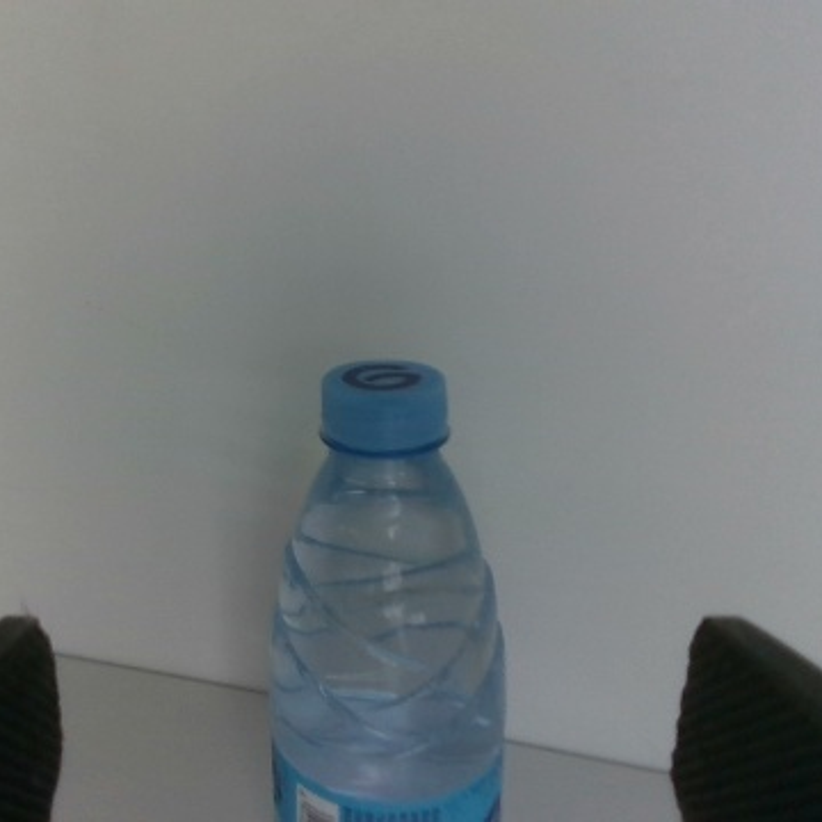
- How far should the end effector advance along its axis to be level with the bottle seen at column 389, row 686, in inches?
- Roughly 5.0 in.
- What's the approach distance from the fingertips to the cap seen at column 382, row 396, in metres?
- Roughly 0.160 m.
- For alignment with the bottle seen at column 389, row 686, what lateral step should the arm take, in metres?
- Right by 0.011 m.
